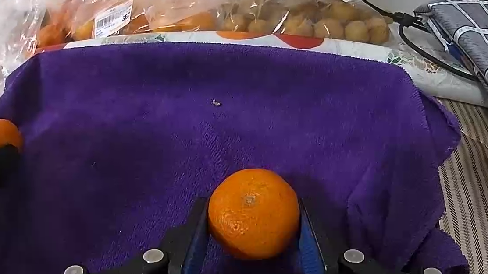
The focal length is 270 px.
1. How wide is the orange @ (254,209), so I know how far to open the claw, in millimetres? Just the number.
36
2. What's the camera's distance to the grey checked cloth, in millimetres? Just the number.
153
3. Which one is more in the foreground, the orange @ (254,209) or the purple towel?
orange
